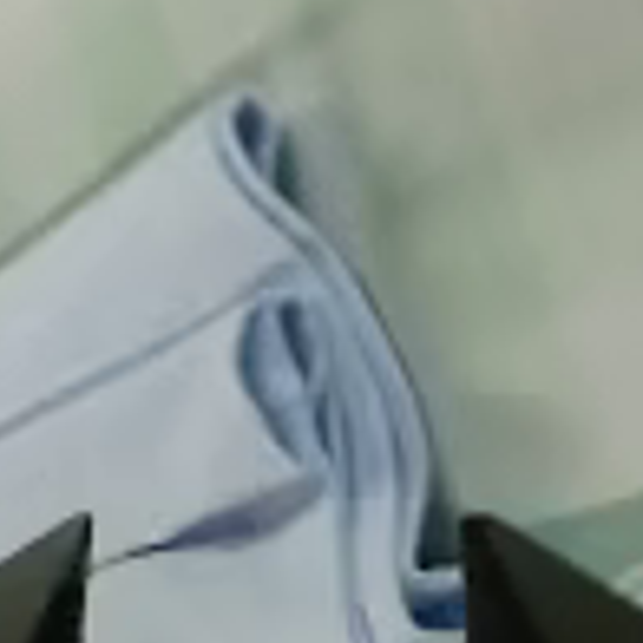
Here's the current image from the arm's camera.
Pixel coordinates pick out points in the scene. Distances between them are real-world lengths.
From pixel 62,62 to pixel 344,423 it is 13 cm.
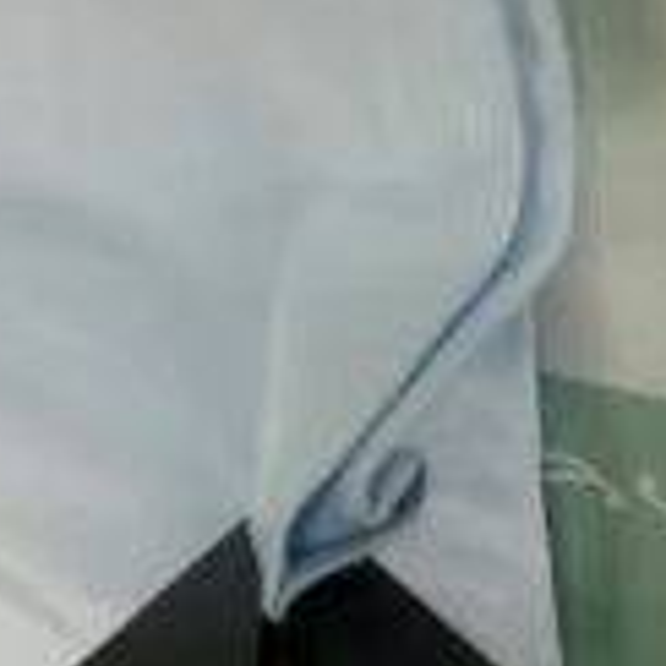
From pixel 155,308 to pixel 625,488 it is 9 cm.
